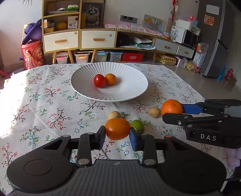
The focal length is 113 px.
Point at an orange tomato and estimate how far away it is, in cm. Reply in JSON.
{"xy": [117, 129], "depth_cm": 13.7}
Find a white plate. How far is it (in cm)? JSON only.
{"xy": [128, 90], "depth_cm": 29.3}
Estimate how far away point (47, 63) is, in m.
1.075
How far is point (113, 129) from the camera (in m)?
0.138
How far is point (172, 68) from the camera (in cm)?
149.4
